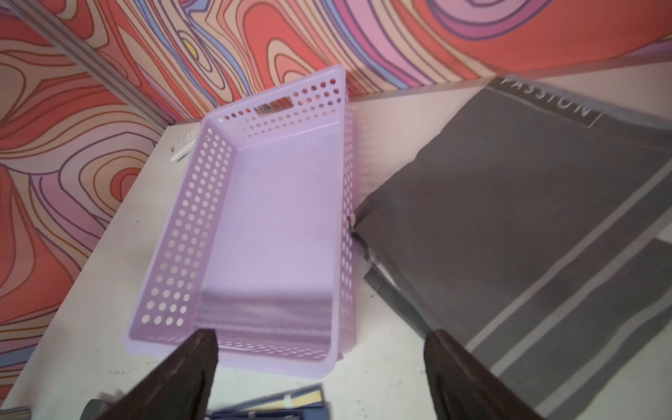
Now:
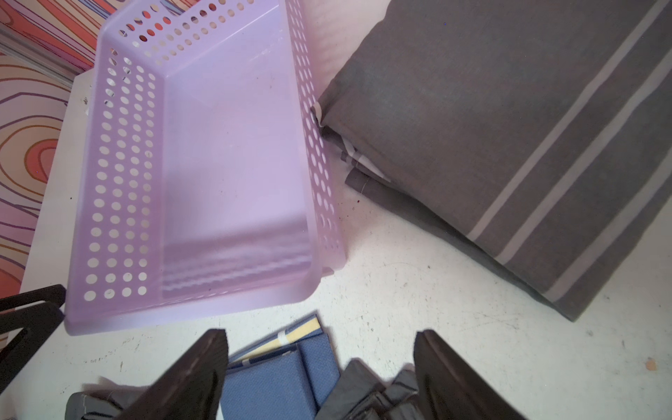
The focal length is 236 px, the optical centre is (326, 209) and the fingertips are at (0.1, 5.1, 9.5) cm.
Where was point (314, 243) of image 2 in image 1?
[335, 332]
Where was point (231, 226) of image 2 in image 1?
[263, 287]
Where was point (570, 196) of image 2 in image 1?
[542, 343]
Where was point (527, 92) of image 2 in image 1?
[513, 251]
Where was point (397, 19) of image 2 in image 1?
[422, 164]
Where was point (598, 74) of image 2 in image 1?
[566, 255]
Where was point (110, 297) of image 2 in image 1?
[157, 323]
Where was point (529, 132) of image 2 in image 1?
[512, 283]
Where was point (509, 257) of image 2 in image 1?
[498, 373]
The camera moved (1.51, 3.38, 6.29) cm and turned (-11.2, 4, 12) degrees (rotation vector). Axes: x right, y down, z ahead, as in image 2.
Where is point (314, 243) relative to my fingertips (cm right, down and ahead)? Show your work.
In image 1: (335, 332)
Lens distortion: small, but non-square pixels can throw off triangulation
Depth ≈ 14.0 cm
Right of the camera = (x − centre x) × depth ÷ focal length = (314 − 326) × 14.0 ÷ 236 = -0.7 cm
Down from the camera = (y − centre y) × depth ÷ focal length = (243 − 209) × 14.0 ÷ 236 = 2.0 cm
Offset = (right, down, depth) − fingertips = (-0.7, 2.0, 14.0) − (0.1, 5.1, 9.5) = (-0.8, -3.1, 4.5) cm
Between the fingers? no
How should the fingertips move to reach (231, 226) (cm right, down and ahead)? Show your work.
In image 1: (263, 287)
Lens distortion: small
With the camera's turn undone = (263, 287) rotated by (11.2, -4, -12) degrees = (261, 252)
Shift in x = 261 − 231 = 30 px
Pixels from centre = 261 − 326 = -65 px
Depth = (focal length × move right − pixels from centre × move ahead) ÷ shift = (236 × 1.51 − (-65) × 6.29) ÷ 30 = (356.36 − (-408.85)) ÷ 30 = 765.21 ÷ 30 = 25.5 cm
Right of the camera = (x − centre x) × depth ÷ focal length = (231 − 326) × 25.5 ÷ 236 = -10.3 cm
Down from the camera = (y − centre y) × depth ÷ focal length = (226 − 209) × 25.5 ÷ 236 = 1.8 cm
Offset = (right, down, depth) − fingertips = (-10.3, 1.8, 25.5) − (0.1, 5.1, 9.5) = (-10.4, -3.3, 16.0) cm
Between the fingers? no
